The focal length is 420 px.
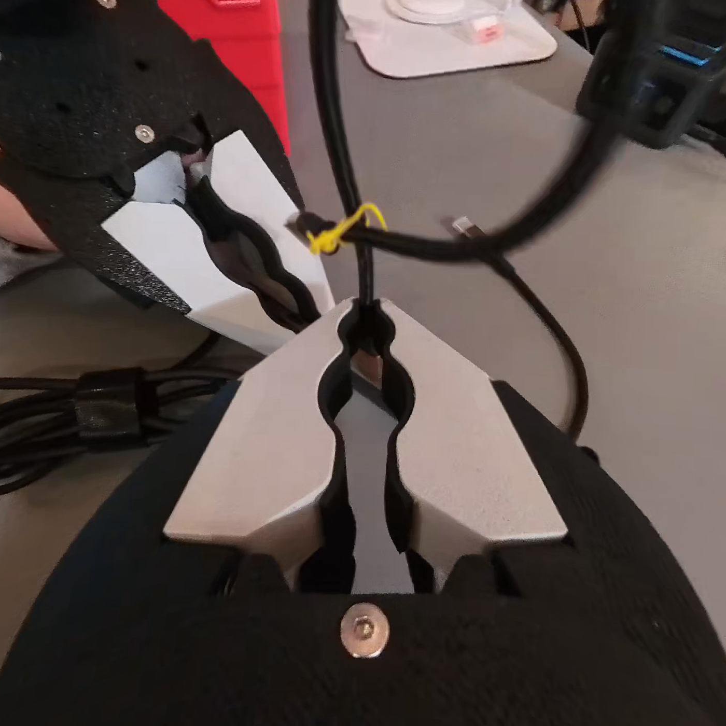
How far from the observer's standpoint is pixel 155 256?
5.81 inches

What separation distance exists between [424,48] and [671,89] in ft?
0.64

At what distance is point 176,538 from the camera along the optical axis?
0.07 metres

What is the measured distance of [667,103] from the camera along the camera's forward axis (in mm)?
255

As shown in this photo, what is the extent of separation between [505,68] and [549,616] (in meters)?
0.41

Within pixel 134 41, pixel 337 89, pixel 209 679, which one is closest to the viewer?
pixel 209 679

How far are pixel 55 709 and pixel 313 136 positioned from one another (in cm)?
31.5

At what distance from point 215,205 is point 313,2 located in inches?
3.96

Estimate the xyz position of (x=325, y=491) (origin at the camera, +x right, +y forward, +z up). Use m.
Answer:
(-0.006, 0.073, -0.021)

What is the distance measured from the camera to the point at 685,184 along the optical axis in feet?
0.86

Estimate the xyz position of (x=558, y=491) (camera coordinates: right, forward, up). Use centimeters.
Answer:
(3.3, 7.2, -2.1)

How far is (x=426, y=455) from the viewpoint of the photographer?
7.9 centimetres

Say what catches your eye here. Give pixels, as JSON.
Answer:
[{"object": "yellow tie", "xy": [339, 233]}, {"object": "black cable", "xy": [364, 273]}]

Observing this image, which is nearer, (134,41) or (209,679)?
(209,679)

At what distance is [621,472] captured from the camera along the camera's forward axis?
0.18m

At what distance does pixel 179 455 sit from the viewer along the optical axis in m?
0.08

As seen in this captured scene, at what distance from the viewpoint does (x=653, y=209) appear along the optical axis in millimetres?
253
